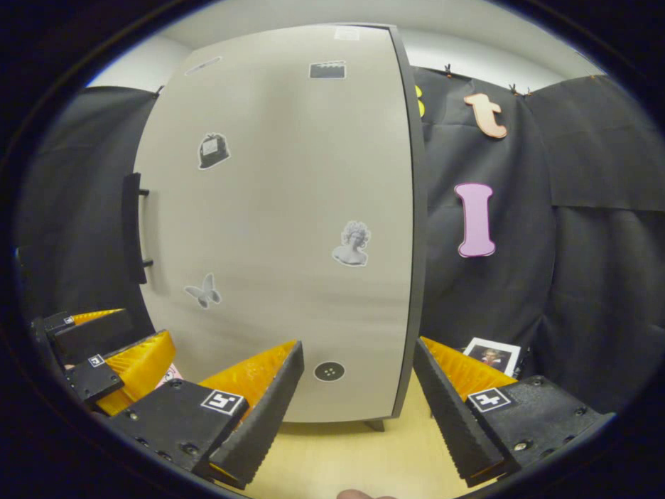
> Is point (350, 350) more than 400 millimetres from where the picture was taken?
no
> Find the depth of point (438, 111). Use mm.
about 655 millimetres
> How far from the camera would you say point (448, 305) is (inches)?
about 29 inches
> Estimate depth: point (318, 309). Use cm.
about 24 centimetres
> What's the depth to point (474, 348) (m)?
about 0.47 metres
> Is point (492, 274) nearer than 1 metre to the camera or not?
yes
